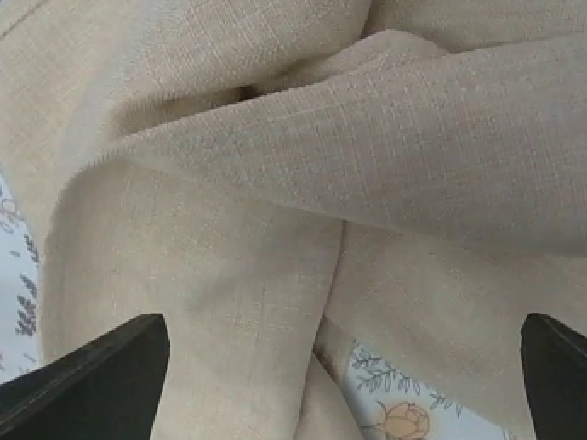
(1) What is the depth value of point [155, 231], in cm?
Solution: ~20 cm
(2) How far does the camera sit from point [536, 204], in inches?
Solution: ~6 in
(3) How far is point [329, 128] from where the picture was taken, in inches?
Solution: ~6 in
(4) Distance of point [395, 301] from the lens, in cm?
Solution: ~21 cm
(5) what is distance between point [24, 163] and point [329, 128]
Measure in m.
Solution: ~0.17 m
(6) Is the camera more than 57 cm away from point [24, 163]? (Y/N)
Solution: N
